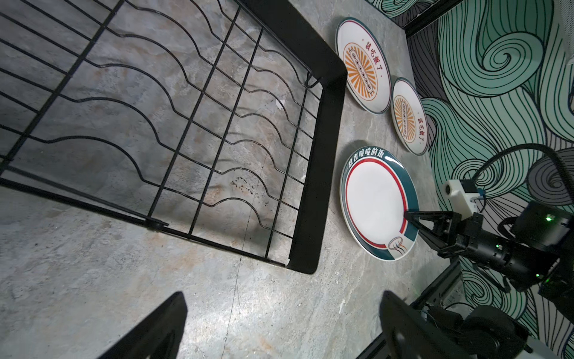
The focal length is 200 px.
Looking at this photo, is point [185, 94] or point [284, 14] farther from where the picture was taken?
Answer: point [284, 14]
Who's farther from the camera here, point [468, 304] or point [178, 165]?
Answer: point [468, 304]
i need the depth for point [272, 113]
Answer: 11.3 in
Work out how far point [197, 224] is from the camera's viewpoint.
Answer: 8.5 in
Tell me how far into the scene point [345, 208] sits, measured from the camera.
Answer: 13.2 in
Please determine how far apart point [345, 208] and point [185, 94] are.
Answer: 10.8 in
